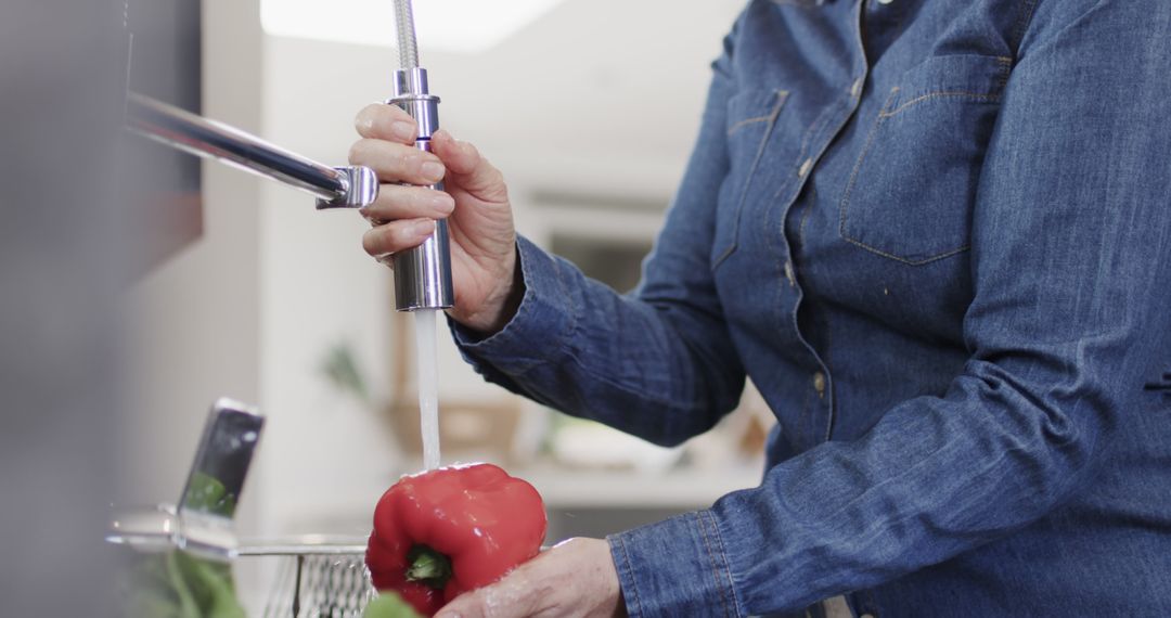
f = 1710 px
* **the shirt pocket at x=924, y=161 observed depth:** 0.96 metres.
* **more distant of point x=893, y=15 / point x=1089, y=169:** Point x=893, y=15.
* **point x=53, y=492 camera distance:** 0.54 metres.
* **camera-to-point x=936, y=234 distance:** 0.96 metres.
